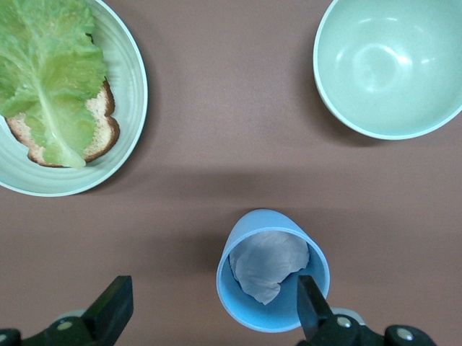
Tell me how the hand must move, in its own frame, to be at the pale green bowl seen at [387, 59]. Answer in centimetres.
Right 15.4 cm, then up 16.2 cm, then forward 10.9 cm.
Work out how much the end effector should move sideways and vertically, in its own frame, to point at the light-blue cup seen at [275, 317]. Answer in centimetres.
Right 4.3 cm, then down 5.2 cm.
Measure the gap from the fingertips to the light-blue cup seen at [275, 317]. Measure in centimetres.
About 8.3 cm.
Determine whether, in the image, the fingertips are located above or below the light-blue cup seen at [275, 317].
Above.
